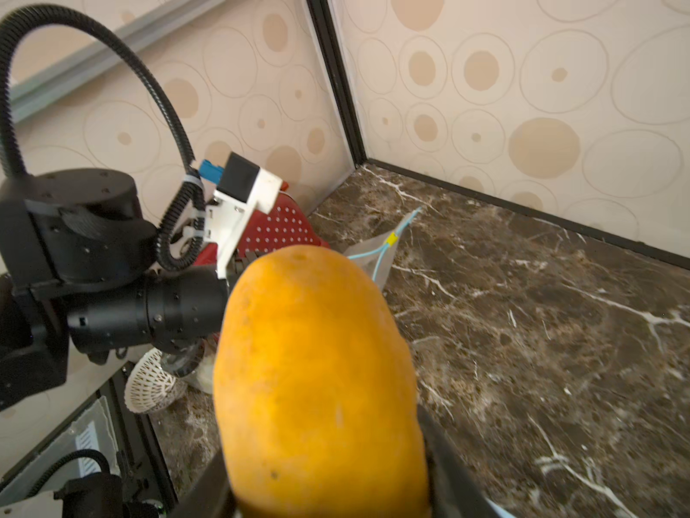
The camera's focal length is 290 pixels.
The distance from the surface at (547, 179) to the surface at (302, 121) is 51.2 centimetres.
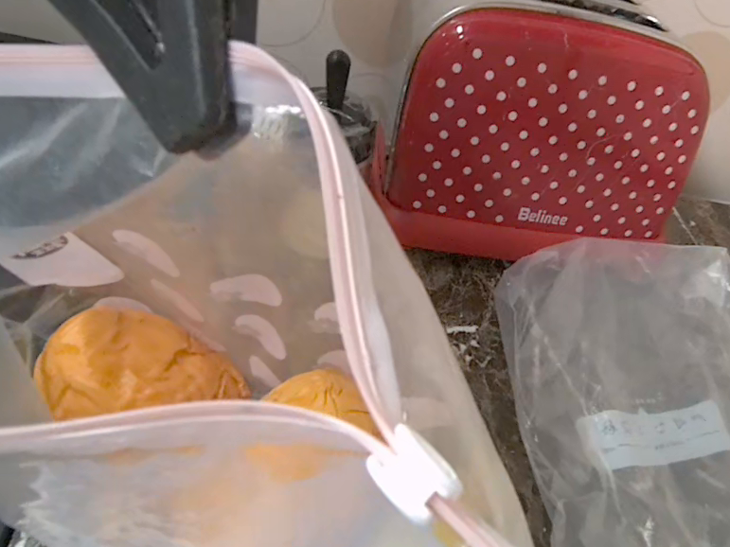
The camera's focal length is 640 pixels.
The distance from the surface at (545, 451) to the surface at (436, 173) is 20.9 centimetres.
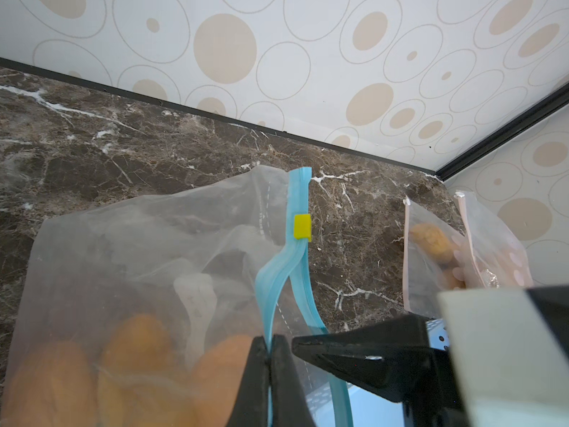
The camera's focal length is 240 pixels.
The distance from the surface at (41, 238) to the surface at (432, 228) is 64.8 centimetres.
